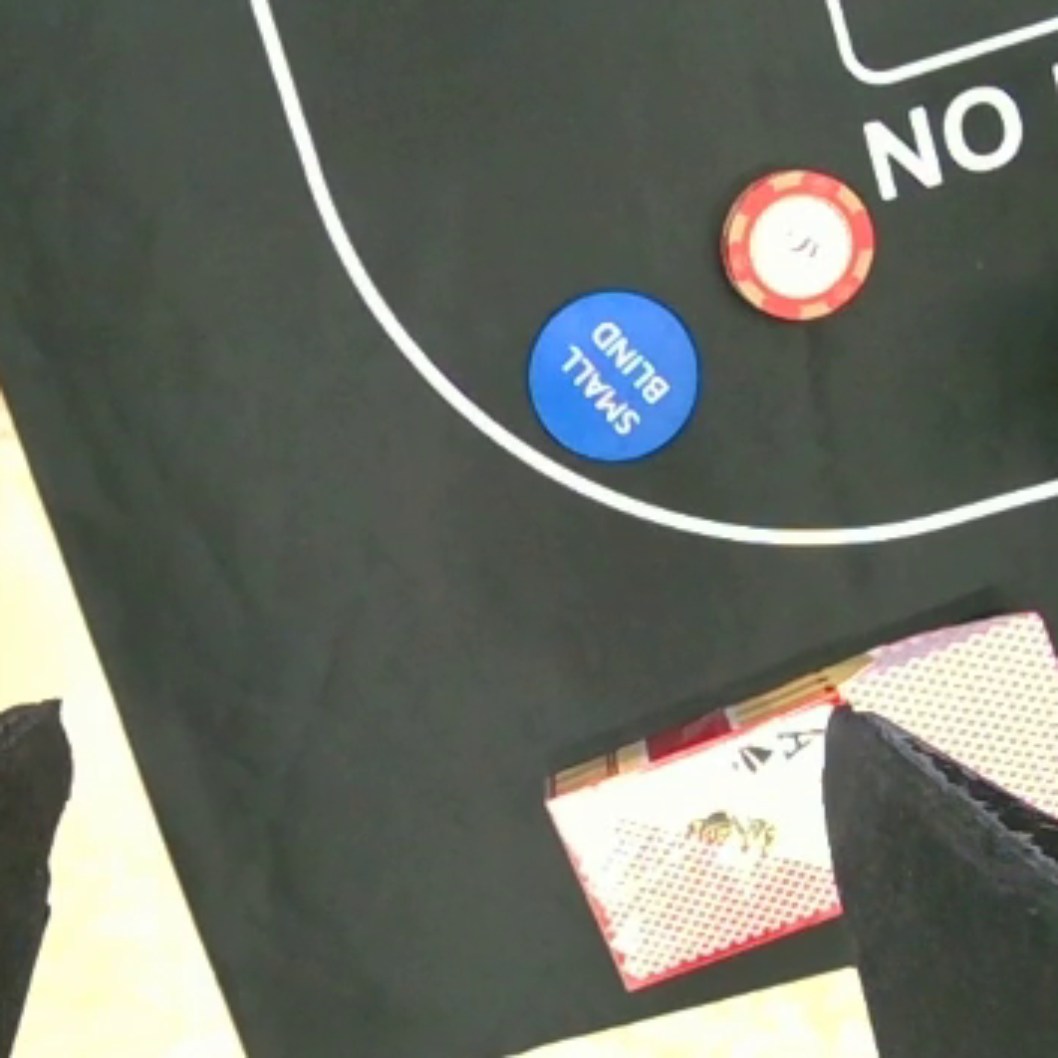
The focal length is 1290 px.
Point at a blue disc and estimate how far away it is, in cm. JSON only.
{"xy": [611, 360], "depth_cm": 37.0}
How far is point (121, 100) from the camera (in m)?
0.367
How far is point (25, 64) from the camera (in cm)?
36.7
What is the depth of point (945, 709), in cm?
36.9
